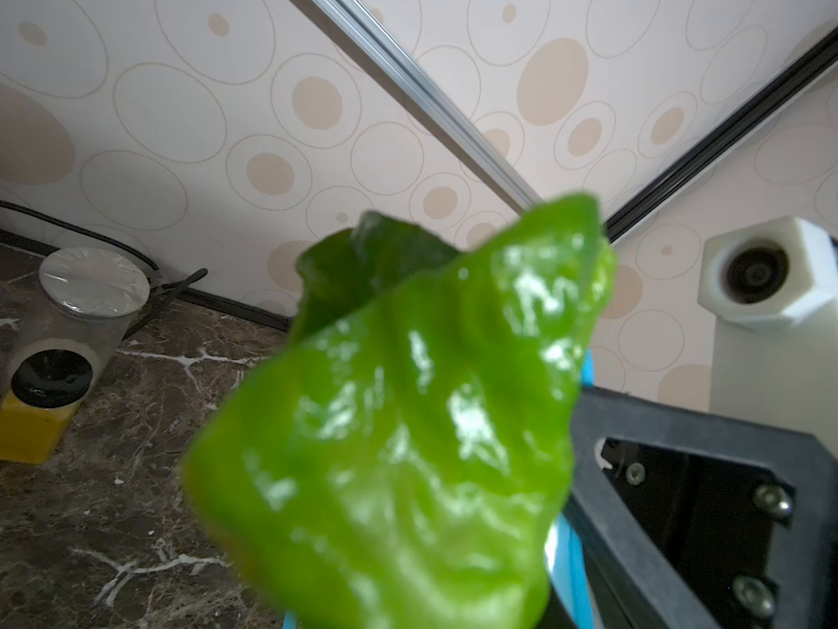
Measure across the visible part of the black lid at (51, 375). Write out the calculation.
Real size: about 4.4 cm
Edge pixels: (51, 349), (51, 408)
Size in the image = 408 - 349 = 59 px
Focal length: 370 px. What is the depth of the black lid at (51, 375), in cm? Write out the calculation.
Distance = focal length * real size / size in the image = 370 * 4.4 / 59 = 27.6 cm
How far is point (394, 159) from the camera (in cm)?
52.7
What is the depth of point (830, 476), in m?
0.092
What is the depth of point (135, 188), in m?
0.452
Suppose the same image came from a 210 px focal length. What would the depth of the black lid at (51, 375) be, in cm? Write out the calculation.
Distance = focal length * real size / size in the image = 210 * 4.4 / 59 = 15.7 cm
